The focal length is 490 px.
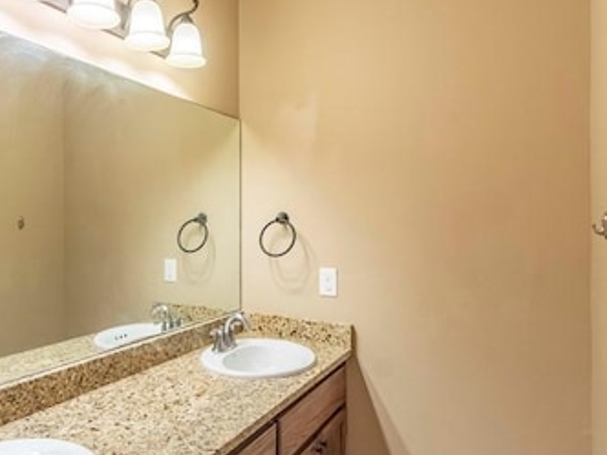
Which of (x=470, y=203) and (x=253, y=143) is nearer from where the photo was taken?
(x=470, y=203)

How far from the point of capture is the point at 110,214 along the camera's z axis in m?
1.71

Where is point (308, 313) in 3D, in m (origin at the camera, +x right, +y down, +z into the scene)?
(0.01, 0.39, 2.19)

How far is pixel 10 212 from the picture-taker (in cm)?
132

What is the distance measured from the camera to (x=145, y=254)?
1.86 m

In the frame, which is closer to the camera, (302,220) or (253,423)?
(253,423)

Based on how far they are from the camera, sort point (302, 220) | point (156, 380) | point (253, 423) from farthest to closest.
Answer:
point (302, 220)
point (156, 380)
point (253, 423)

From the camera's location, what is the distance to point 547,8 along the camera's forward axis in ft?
6.24

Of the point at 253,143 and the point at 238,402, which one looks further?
the point at 253,143

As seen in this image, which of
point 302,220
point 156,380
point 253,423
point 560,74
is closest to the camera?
point 253,423

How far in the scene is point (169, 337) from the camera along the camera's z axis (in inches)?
72.1

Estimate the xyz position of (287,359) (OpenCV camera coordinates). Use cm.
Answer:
(-7, 54, 198)

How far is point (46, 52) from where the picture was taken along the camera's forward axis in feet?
4.65

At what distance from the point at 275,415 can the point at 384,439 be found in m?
0.82

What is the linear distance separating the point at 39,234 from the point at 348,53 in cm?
143

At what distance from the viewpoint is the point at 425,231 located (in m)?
2.01

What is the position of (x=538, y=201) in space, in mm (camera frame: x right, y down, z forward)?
(772, -70, 1871)

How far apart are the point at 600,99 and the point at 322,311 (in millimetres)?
1165

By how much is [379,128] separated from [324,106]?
26cm

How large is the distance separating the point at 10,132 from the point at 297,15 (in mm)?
1381

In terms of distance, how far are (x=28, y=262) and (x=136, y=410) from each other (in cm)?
56

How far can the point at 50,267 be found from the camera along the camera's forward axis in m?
1.43

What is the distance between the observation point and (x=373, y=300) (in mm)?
2071
